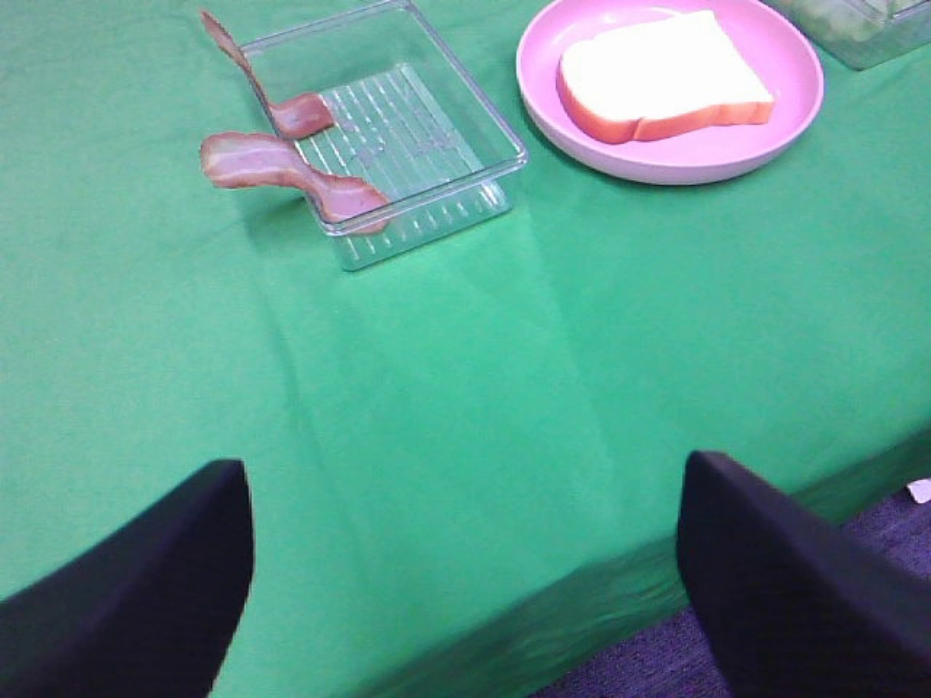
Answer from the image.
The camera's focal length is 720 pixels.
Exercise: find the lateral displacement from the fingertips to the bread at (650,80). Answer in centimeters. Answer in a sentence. That's 13.7 cm right.
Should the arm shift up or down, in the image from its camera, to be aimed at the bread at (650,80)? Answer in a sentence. Shift up, then it points at the bread at (650,80).
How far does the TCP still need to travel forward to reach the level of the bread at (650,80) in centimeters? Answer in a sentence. It's 42.3 cm.
